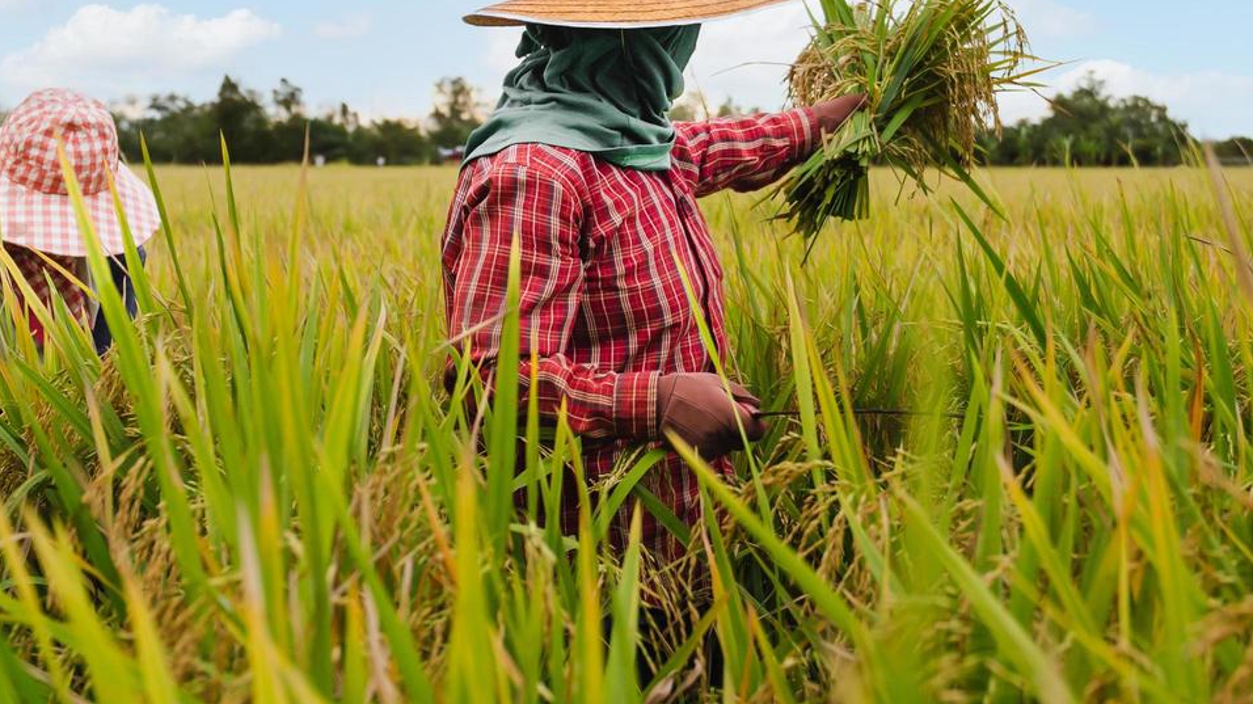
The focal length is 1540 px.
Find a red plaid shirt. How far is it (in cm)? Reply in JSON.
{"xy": [608, 281], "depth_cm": 187.6}
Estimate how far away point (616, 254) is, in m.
1.87
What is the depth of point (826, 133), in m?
2.14
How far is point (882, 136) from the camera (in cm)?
209.6
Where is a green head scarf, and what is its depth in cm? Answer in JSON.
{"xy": [593, 93], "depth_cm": 193.6}
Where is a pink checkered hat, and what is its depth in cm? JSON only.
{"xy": [37, 178], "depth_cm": 238.4}
